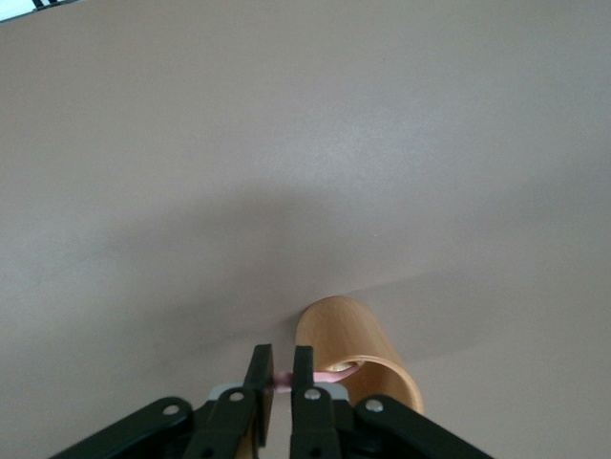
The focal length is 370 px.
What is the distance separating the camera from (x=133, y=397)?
36.4 centimetres

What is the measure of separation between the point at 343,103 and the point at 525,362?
31.3cm

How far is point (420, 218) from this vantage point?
1.148 ft

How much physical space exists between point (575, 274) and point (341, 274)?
0.758 ft

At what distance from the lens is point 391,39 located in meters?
0.33

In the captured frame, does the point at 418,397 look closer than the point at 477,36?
Yes

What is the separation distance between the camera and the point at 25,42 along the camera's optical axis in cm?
32.3

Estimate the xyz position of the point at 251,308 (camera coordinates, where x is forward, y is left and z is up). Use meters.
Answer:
(0.357, 0.054, -0.075)

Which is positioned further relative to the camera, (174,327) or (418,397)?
(174,327)

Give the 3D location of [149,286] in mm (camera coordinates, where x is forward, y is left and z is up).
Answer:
(351, 151, -53)

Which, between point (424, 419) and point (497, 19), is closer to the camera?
point (424, 419)

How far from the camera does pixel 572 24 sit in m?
0.33

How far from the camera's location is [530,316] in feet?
1.20

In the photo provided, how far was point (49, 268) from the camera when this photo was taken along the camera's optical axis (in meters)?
0.35

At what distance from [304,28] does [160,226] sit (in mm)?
222

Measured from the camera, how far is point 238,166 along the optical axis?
34.1cm

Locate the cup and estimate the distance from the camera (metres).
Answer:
(351,345), 0.255 metres

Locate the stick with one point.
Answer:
(334, 376)

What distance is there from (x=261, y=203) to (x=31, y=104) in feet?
0.73
